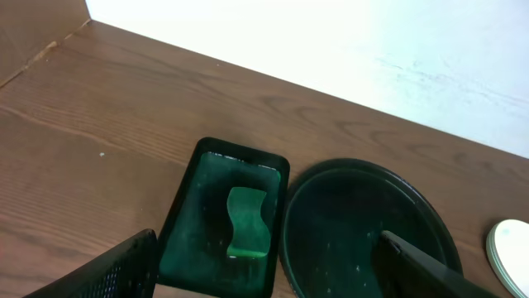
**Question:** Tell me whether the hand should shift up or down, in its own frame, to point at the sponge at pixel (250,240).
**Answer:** Down

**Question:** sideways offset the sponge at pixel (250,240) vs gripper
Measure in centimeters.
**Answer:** Left 2.6 centimeters

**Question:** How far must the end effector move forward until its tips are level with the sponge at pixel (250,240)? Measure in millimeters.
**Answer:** 256 millimeters

